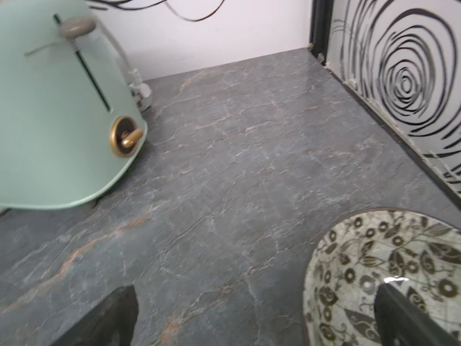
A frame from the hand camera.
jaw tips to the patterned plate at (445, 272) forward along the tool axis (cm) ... 4.2
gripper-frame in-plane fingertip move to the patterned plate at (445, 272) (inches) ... right 4.4 / down 1.4
